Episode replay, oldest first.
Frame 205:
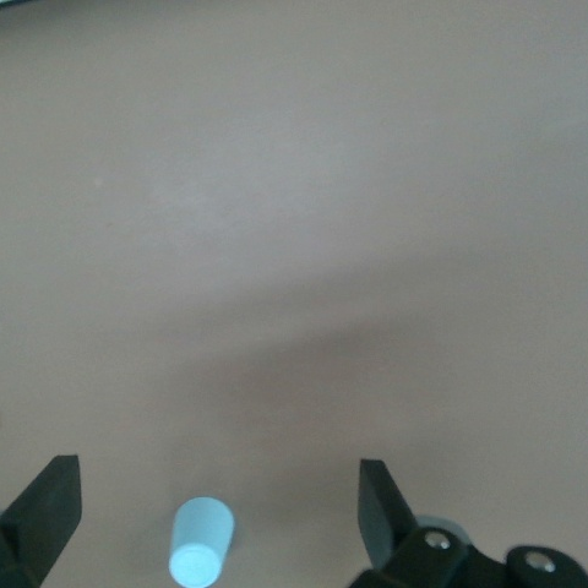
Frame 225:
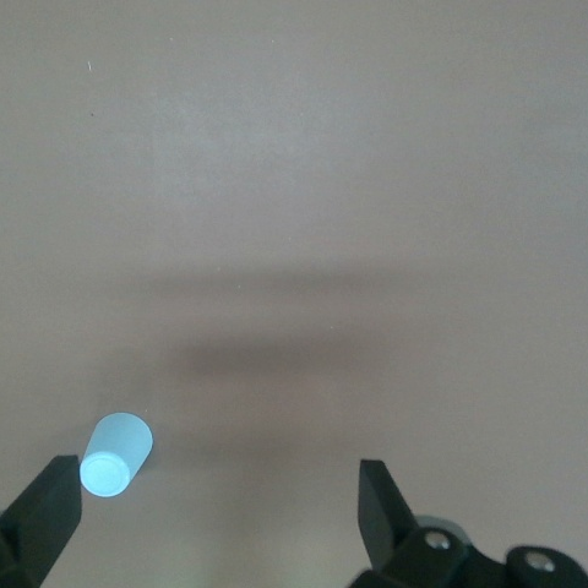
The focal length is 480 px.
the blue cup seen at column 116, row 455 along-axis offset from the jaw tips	33.8cm
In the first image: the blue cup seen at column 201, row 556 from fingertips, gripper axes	Left: 4.5cm, down: 26.4cm, forward: 32.3cm
